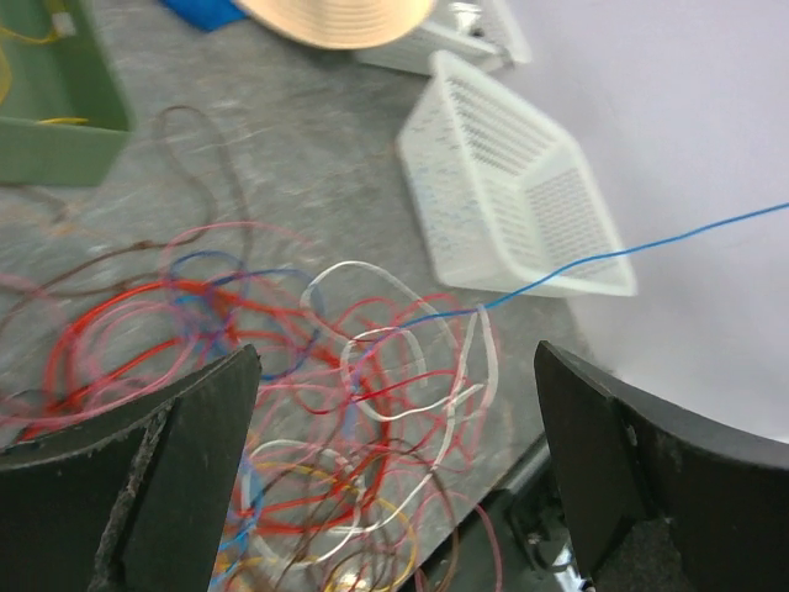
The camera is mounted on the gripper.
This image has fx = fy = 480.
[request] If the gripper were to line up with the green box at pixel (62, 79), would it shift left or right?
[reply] left
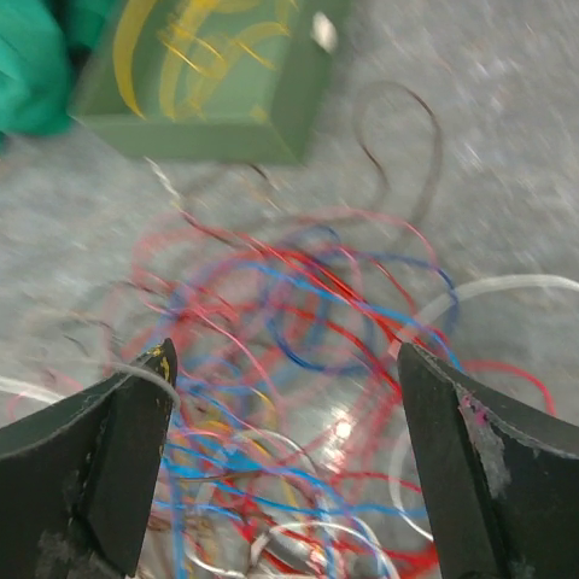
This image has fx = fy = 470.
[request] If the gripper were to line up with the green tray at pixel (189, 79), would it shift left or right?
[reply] left
